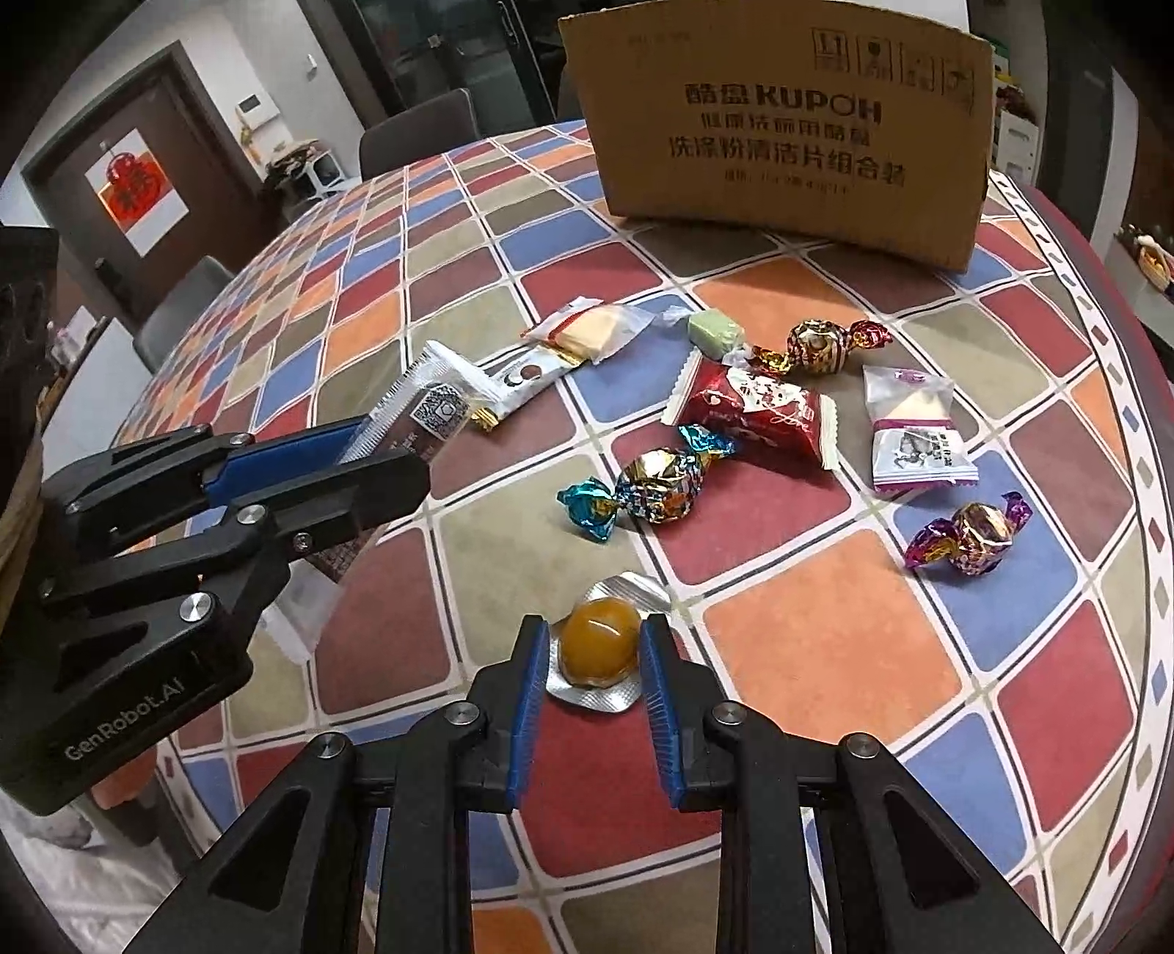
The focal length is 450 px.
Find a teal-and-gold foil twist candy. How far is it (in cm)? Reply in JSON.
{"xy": [658, 488], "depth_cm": 14.1}
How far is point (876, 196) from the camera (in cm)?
16.1
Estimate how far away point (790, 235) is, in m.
0.22
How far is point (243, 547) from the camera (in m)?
0.07
